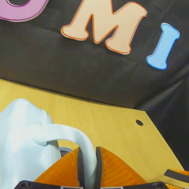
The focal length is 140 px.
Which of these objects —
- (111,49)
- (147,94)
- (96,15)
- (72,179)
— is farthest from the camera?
(147,94)

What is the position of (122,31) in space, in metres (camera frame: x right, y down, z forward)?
(0.123, -0.311, 0.548)

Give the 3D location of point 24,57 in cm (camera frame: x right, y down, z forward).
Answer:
(-29.5, -17.2, 52.5)

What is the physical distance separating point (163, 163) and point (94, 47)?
68.5 cm

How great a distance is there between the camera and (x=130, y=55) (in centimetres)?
64.1

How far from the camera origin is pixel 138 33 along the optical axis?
0.577 meters

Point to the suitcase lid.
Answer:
(5, 153)

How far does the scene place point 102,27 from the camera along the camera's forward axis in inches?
20.46

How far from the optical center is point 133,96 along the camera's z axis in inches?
32.98

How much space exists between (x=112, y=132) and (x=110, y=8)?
60.7 cm

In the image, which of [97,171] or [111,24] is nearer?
[97,171]

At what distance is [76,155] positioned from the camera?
120mm

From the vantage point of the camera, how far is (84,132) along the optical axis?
0.553 metres

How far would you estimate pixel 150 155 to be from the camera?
56.7 centimetres

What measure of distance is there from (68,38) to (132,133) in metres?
0.575

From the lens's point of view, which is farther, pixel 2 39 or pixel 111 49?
pixel 111 49

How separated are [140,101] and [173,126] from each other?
0.414m

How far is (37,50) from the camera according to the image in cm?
51.6
